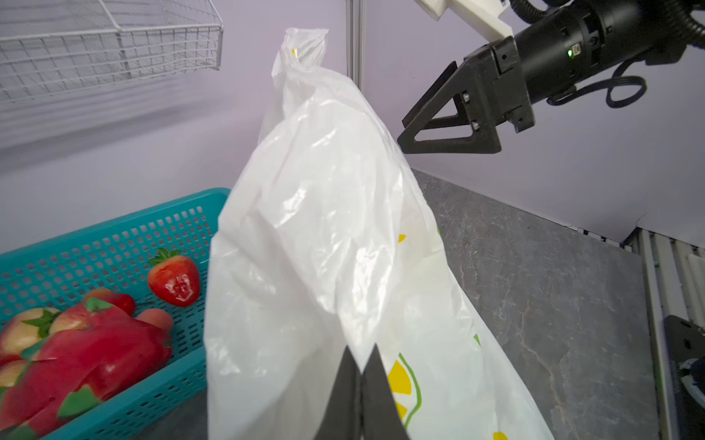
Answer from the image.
- Is the surface at 579,159 less than 1.2 meters out from the lens?
= Yes.
- Is the surface at 172,405 less than 0.6 meters out from the lens?
= Yes.
- Is the surface at 648,150 less than 0.8 meters out from the lens?
= Yes.
- Is the surface at 541,57 less than 0.4 meters out from the lens?
= Yes.
